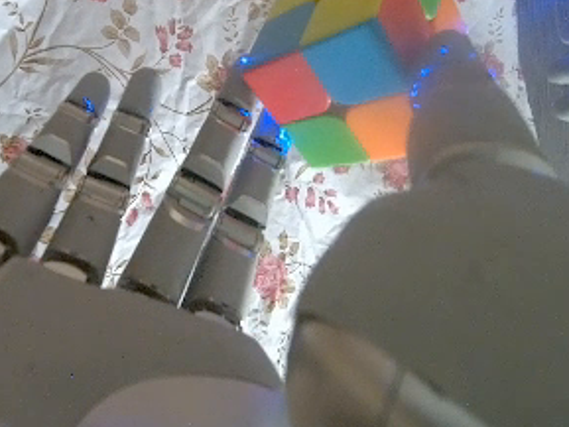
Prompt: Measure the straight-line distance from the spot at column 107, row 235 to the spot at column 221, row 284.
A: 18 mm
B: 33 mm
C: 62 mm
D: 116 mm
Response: B

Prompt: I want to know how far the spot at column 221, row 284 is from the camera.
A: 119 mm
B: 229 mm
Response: A

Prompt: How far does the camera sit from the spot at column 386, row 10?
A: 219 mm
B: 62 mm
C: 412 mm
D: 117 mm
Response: D

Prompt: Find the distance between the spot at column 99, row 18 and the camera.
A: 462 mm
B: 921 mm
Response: A

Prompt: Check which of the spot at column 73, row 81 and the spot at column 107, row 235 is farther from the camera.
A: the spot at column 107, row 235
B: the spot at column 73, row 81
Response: B

